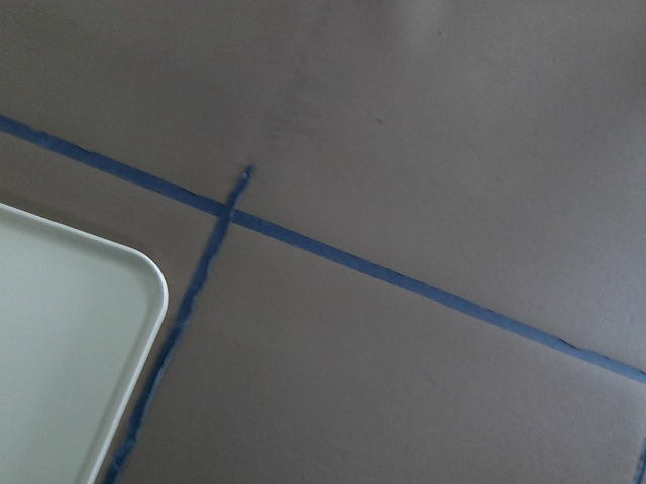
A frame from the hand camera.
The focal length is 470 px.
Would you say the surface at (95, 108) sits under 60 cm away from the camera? Yes.
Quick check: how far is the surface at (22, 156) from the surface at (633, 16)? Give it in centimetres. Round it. 52 cm.
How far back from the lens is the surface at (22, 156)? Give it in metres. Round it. 0.30 m.
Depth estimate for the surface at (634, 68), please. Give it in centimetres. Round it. 43 cm.
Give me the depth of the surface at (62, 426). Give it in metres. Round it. 0.29 m.
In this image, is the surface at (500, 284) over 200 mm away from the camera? Yes.
